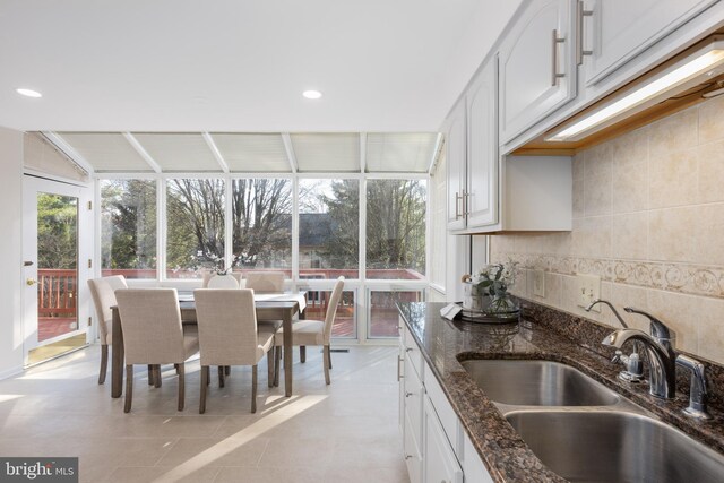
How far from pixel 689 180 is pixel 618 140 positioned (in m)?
0.34

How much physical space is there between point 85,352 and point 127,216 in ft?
5.54

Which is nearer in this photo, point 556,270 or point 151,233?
point 556,270

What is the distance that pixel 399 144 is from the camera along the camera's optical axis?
4.31 metres

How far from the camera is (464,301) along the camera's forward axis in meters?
2.07

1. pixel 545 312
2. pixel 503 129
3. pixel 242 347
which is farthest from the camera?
pixel 242 347

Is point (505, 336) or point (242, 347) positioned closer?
point (505, 336)

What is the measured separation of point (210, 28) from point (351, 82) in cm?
97

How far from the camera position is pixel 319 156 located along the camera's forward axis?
447 cm

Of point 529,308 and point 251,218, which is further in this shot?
point 251,218

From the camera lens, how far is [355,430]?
8.23ft

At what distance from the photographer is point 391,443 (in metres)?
2.35

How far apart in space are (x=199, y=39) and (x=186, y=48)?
5.6 inches

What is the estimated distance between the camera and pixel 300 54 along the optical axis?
230 cm

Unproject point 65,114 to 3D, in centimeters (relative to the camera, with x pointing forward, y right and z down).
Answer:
(324, -261, -111)

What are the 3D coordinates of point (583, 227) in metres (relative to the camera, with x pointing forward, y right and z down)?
(1.50, 0.90, -0.06)

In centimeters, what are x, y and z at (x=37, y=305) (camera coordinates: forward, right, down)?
(390, -342, 68)

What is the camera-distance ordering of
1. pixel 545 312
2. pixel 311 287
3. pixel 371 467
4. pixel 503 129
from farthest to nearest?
pixel 311 287 > pixel 371 467 > pixel 545 312 > pixel 503 129

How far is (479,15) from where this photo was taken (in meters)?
1.80

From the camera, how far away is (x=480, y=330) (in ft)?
5.68

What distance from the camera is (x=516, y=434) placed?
0.79m

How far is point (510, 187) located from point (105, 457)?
271cm

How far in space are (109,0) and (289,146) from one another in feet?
8.15
